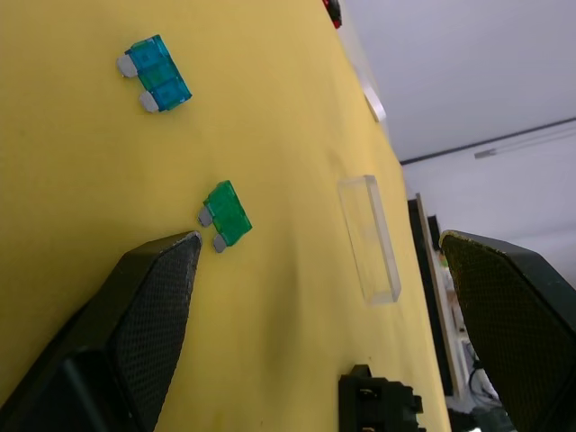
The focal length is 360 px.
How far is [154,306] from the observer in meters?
0.067

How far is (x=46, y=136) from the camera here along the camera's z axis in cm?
6.8

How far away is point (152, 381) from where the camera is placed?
0.214ft

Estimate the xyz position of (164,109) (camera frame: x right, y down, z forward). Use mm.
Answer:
(-34, -29, 98)

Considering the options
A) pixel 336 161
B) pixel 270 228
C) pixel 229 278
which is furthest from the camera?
pixel 336 161

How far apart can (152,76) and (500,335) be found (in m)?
0.104

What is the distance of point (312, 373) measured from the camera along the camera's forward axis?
145mm

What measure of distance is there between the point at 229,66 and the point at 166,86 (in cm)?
5.3

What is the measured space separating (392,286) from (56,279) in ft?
0.718

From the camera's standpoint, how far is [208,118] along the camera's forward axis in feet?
0.396

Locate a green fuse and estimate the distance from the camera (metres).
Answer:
(226, 214), 0.112 metres

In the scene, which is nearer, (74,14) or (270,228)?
(74,14)

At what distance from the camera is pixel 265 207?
0.143 meters

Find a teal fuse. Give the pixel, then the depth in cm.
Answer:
[155, 73], 9.7 cm

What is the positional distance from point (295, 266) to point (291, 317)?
24 millimetres

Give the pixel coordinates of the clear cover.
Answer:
(369, 238)

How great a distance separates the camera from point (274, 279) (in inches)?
5.35

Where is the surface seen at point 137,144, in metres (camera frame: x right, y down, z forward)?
(-0.037, -0.018, 0.089)

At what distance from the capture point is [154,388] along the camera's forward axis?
66 millimetres

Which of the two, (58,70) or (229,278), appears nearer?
(58,70)
